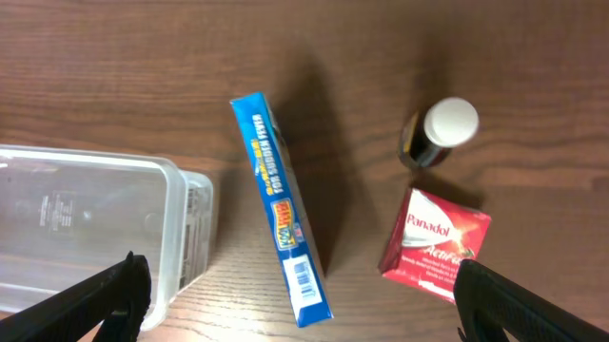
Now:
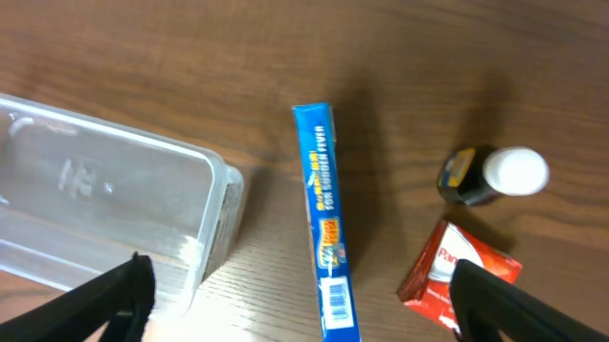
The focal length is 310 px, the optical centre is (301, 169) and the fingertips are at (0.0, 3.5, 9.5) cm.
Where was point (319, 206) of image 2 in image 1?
[269, 191]
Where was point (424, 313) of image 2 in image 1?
[404, 281]
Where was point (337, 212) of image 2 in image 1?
[287, 194]
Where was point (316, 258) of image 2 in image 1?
[275, 242]
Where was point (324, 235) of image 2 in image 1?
[277, 218]
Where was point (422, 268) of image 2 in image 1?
[397, 238]
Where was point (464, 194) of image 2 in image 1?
[418, 157]
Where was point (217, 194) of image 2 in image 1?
[177, 199]
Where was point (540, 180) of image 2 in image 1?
[472, 128]
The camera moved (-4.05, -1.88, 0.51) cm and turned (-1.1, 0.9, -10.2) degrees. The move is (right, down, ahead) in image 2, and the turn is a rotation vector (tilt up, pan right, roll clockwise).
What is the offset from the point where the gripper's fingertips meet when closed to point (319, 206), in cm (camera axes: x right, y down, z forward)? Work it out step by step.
Match in image 1: (269, 191)
Lens distortion: small
Without the rotation = (269, 191) rotated by (1.1, -0.9, 10.2) degrees = (261, 179)
Disparity in x = 261 − 319 = -58 px
Pixels from centre = 261 − 301 = -40 px
Depth = (focal length × move right − pixels from centre × move ahead) ÷ disparity = (310 × (-4.05) − (-40) × 0.51) ÷ (-58) = (-1255.5 − (-20.4)) ÷ (-58) = -1235.1 ÷ (-58) = 21.3 cm
Right of the camera = (x − centre x) × depth ÷ focal length = (319 − 301) × 21.3 ÷ 310 = 1.2 cm
Down from the camera = (y − centre y) × depth ÷ focal length = (206 − 169) × 21.3 ÷ 310 = 2.5 cm
From the fingertips = (right, down, depth) − fingertips = (1.2, 2.5, 21.3) − (0.0, 3.5, 9.5) = (1.2, -1.0, 11.8) cm
Between the fingers? no
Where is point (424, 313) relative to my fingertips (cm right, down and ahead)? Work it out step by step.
Match in image 1: (404, 281)
Lens distortion: small
Without the rotation = (404, 281) rotated by (1.1, -0.9, 10.2) degrees = (377, 290)
Disparity in x = 377 − 424 = -47 px
Pixels from centre = 377 − 301 = 76 px
Depth = (focal length × move right − pixels from centre × move ahead) ÷ disparity = (310 × (-4.05) − 76 × 0.51) ÷ (-47) = (-1255.5 − 38.76) ÷ (-47) = -1294.26 ÷ (-47) = 27.5 cm
Right of the camera ≈ 11.0 cm
Down from the camera ≈ 13.0 cm
From the fingertips = (right, down, depth) − fingertips = (11.0, 13.0, 27.5) − (0.0, 3.5, 9.5) = (11.0, 9.5, 18.0) cm
Between the fingers? no
